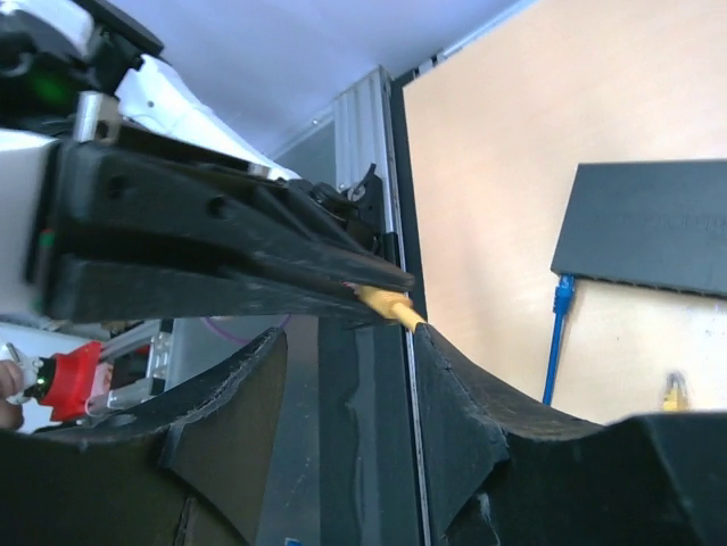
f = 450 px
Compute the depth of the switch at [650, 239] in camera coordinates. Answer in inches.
13.2
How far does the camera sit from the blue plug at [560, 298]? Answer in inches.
14.7
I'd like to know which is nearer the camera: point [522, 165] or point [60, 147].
point [60, 147]
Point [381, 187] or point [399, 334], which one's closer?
point [399, 334]
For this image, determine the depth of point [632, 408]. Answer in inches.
12.9
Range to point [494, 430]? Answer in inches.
2.5
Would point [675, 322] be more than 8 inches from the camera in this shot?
yes
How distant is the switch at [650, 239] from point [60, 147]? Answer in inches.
14.5
